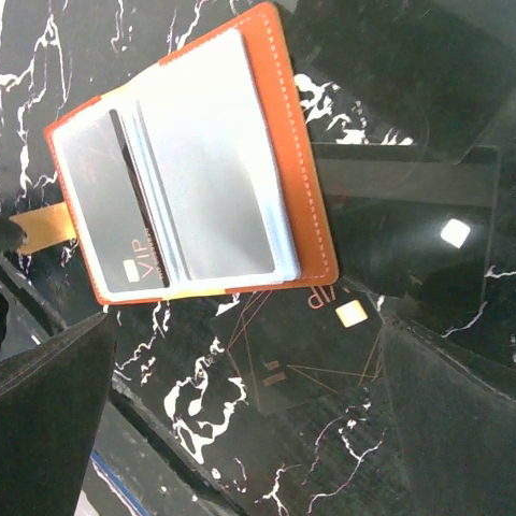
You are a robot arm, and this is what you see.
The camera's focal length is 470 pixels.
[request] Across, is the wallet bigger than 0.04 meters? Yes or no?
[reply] yes
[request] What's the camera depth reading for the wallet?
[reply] approx. 0.198 meters
